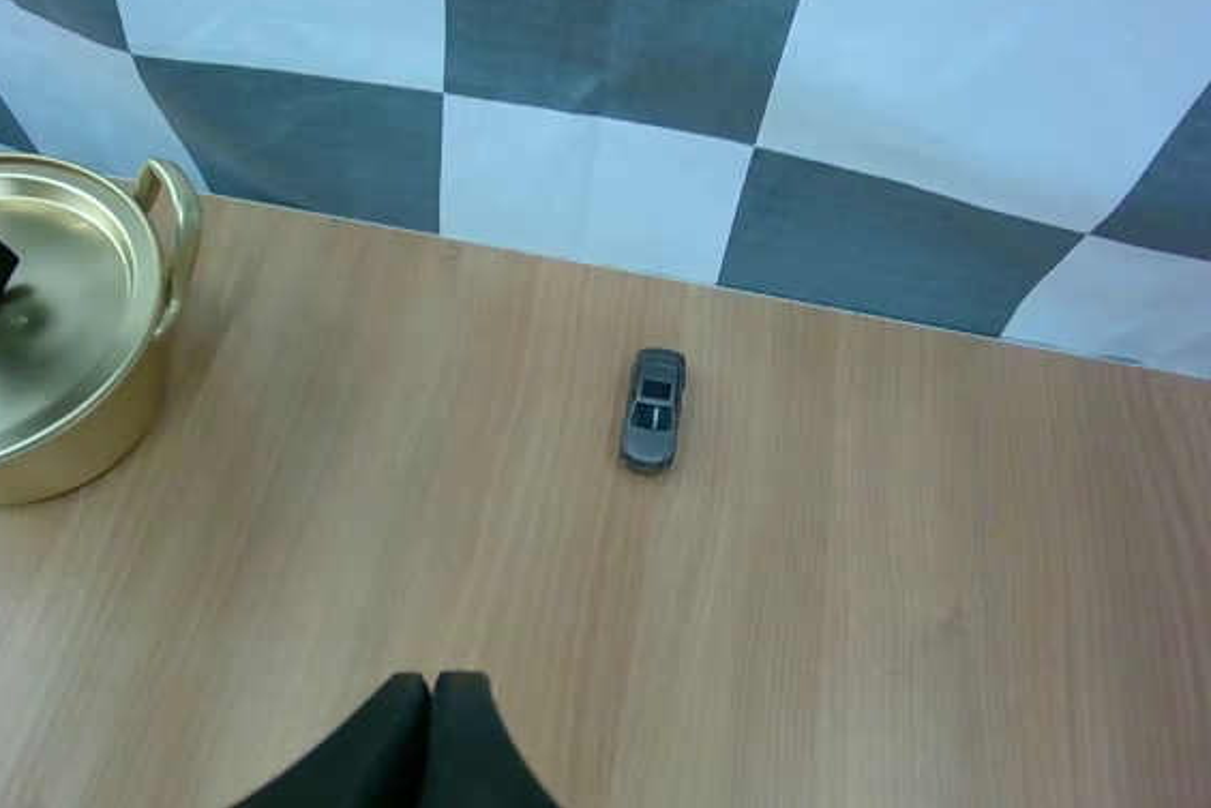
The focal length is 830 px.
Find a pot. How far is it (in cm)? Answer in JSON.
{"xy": [1, 429], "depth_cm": 32.9}
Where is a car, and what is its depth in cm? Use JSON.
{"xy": [652, 406], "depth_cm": 39.9}
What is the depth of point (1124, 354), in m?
0.444
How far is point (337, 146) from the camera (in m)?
0.443
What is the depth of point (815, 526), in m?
0.398
